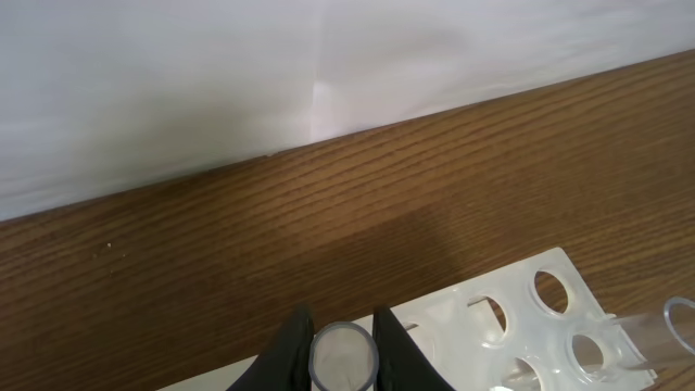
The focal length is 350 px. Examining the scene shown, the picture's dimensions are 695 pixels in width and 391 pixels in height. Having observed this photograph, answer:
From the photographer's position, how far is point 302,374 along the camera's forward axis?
77 mm

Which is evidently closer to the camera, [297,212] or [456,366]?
[456,366]

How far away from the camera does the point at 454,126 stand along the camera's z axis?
0.971 ft

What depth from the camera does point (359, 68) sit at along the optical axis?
0.743 feet

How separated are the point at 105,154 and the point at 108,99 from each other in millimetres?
45

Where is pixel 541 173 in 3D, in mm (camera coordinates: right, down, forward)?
(162, -19, 281)

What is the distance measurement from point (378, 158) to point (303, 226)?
0.082 meters

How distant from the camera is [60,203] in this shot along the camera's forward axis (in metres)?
0.229

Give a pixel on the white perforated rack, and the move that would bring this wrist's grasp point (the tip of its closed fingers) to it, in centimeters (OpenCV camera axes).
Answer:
[510, 325], offset (6.3, 1.2, 3.3)

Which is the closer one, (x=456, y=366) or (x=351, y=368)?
(x=351, y=368)

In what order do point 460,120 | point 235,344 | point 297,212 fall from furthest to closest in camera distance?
point 460,120
point 297,212
point 235,344

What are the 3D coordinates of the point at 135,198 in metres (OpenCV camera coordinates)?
(-0.138, 0.001, 0.236)

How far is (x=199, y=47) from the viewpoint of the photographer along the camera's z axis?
174 mm

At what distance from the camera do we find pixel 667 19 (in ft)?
1.043

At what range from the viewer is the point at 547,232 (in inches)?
10.03

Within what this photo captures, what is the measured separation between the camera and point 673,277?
0.807ft

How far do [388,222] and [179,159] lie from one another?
14.8cm

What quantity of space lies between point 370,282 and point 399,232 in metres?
0.041
